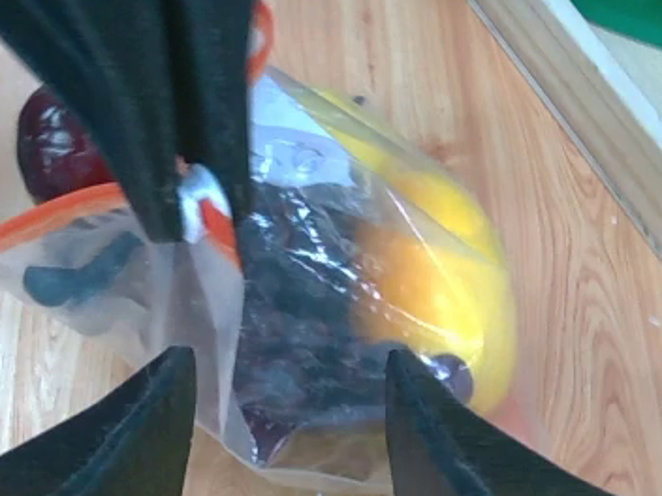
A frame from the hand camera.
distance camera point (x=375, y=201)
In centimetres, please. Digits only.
25.5
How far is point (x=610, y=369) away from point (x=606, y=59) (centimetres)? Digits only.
17.4
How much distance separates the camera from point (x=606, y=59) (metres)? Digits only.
0.417
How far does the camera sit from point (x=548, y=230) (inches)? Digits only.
16.8
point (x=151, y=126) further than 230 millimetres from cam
no
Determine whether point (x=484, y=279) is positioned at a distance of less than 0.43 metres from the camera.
yes
